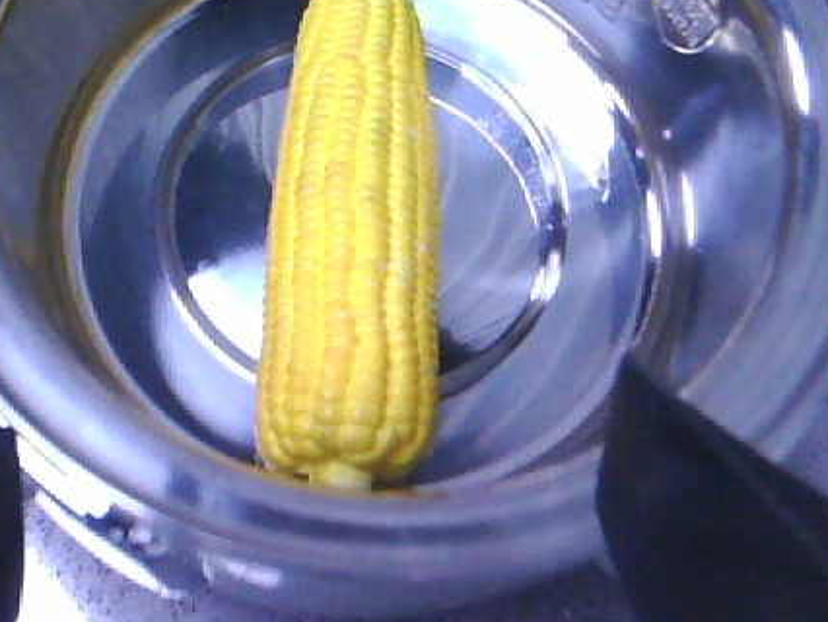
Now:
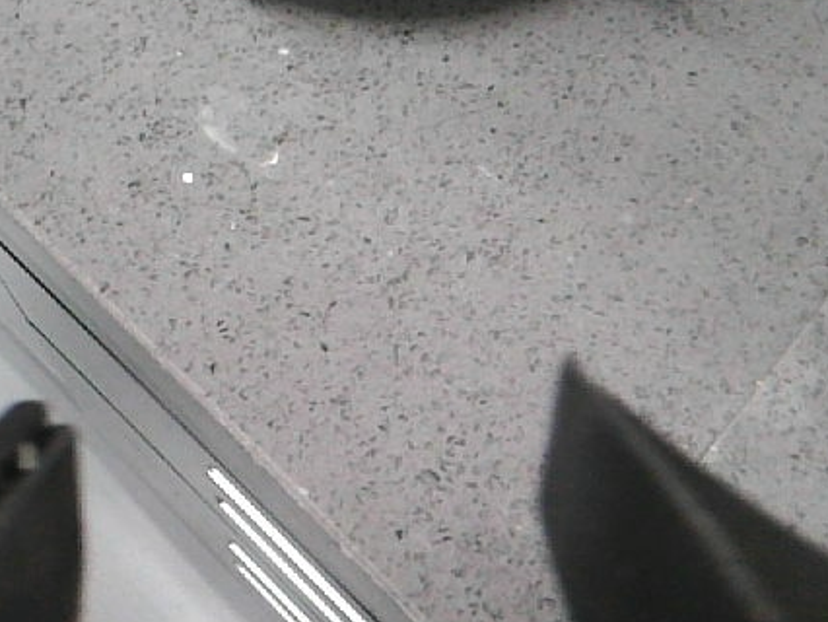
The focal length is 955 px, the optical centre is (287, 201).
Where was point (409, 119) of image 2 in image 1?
out of view
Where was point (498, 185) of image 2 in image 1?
out of view
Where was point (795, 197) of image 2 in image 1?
out of view
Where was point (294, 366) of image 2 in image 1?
out of view
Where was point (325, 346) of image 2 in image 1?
out of view
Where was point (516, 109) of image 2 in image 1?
out of view
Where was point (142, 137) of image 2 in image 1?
out of view
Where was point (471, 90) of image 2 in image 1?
out of view
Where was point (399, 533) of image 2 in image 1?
out of view
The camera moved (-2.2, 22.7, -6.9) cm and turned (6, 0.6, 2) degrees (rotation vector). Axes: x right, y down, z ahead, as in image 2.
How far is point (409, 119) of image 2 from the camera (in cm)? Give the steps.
Same point in image 1: out of view, so can't triangulate
Depth ≈ 33.6 cm
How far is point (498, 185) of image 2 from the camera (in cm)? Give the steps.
Same point in image 1: out of view, so can't triangulate
Depth ≈ 32.3 cm
